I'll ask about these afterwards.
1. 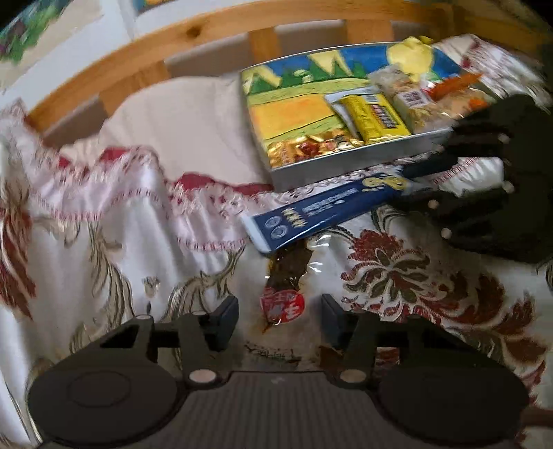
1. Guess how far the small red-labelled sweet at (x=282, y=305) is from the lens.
156 mm
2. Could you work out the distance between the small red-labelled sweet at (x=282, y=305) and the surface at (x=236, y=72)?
381 mm
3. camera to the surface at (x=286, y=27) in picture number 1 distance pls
324 mm
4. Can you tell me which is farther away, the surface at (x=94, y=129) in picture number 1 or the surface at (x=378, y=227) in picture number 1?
the surface at (x=94, y=129) in picture number 1
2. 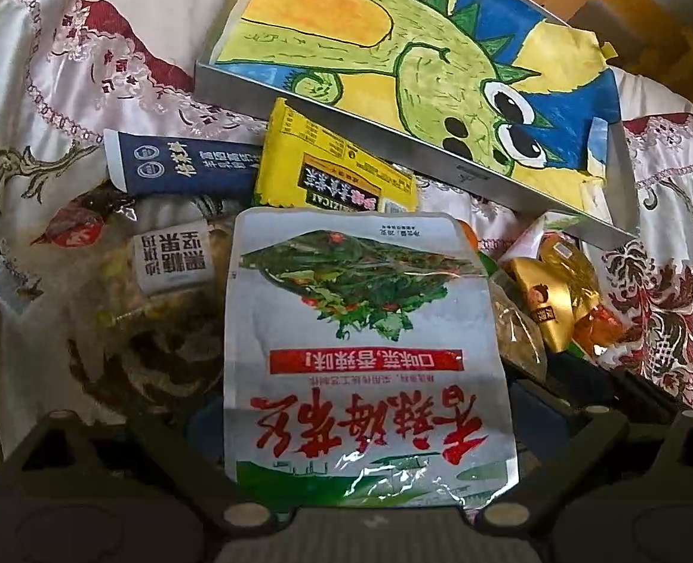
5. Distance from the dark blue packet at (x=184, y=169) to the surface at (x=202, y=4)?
162 mm
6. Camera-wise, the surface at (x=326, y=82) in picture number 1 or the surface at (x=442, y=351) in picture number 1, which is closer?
the surface at (x=442, y=351) in picture number 1
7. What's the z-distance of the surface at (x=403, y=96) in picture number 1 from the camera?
234 mm
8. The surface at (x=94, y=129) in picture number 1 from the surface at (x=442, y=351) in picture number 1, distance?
493 mm
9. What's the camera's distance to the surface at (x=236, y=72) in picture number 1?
355 mm
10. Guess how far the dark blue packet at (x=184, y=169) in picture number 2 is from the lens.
185 mm
